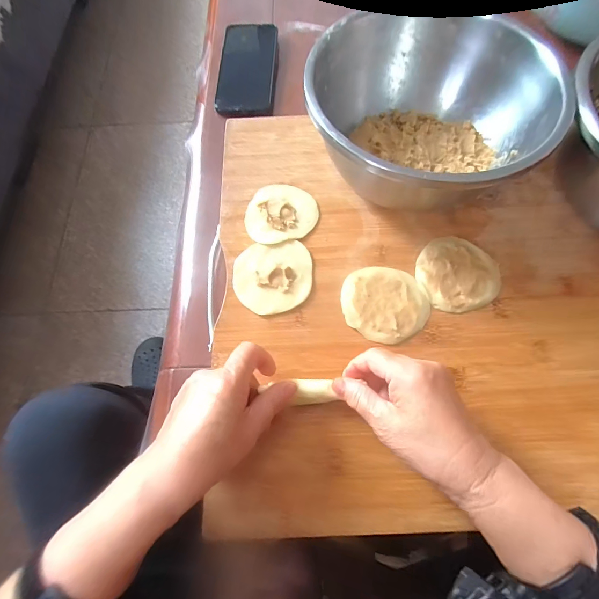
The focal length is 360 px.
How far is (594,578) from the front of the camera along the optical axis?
199 millimetres

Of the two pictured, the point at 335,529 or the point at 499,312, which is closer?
the point at 335,529

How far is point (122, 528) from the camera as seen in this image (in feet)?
0.714

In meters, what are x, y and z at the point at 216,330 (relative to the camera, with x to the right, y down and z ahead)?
(-0.079, 0.030, 0.345)

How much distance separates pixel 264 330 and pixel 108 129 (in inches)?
41.09

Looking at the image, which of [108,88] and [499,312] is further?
[108,88]

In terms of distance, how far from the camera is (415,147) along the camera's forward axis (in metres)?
0.401

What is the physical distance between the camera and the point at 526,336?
33.4 cm

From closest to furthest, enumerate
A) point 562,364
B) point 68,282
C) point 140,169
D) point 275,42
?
1. point 562,364
2. point 275,42
3. point 68,282
4. point 140,169

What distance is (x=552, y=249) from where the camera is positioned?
36.2 centimetres

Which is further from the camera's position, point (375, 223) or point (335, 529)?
point (375, 223)

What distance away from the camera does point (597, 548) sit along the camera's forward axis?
21.0 cm

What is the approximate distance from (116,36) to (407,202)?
1361 millimetres

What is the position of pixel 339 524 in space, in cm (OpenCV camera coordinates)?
(3.2, 17.7, 28.4)

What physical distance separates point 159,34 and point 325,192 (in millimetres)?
1253

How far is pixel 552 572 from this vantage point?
0.204 meters

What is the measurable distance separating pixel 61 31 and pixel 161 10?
336 mm

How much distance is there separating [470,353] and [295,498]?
199 millimetres

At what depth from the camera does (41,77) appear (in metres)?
1.043

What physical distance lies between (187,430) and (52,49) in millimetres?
1389

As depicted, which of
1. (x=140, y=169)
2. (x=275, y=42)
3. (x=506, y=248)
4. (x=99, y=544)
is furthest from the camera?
(x=140, y=169)

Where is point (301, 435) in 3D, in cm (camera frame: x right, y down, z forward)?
(0.2, 11.6, 30.7)

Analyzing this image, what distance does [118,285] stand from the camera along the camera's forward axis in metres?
0.878
